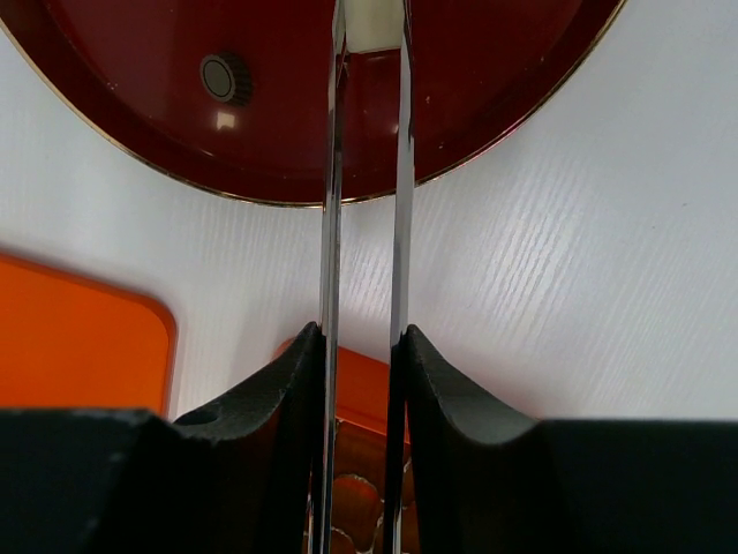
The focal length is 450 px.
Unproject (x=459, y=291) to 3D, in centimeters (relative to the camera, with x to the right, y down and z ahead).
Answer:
(4.9, 0.8, 24.9)

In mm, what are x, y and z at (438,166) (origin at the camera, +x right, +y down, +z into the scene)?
(31, -50, 206)

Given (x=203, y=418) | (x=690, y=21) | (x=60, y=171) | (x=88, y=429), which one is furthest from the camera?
(x=60, y=171)

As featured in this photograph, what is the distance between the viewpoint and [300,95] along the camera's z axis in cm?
21.9

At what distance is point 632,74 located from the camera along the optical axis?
205 millimetres

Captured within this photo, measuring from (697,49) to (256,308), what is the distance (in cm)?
25.3

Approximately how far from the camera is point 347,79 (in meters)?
0.21

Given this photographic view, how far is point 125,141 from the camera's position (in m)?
0.21

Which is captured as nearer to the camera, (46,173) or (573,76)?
(573,76)

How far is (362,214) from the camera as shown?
0.787ft

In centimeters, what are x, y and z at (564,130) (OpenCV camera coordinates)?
(9.3, -7.0, 21.6)

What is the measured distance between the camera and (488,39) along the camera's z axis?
0.20 m

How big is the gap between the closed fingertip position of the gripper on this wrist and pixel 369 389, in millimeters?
99

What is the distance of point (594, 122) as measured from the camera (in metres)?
0.21

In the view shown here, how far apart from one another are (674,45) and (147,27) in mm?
245

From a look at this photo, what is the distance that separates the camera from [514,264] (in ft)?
0.79

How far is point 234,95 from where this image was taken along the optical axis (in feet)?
0.69

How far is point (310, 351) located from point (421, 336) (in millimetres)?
32

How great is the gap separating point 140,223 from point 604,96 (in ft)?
0.82

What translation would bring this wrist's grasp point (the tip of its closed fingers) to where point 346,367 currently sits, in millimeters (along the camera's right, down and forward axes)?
(-11, 32, 101)

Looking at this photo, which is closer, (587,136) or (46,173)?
(587,136)

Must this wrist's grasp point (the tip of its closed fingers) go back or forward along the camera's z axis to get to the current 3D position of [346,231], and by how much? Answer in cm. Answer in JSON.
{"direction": "forward", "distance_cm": 9.5}

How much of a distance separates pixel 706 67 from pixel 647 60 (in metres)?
0.03

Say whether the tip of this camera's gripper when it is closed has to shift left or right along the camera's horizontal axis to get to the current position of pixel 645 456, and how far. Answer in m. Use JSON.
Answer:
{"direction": "right", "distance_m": 0.023}

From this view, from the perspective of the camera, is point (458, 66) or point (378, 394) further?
point (378, 394)

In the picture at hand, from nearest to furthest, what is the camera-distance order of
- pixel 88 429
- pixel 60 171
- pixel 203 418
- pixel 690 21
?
pixel 88 429, pixel 203 418, pixel 690 21, pixel 60 171

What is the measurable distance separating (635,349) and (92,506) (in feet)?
0.91
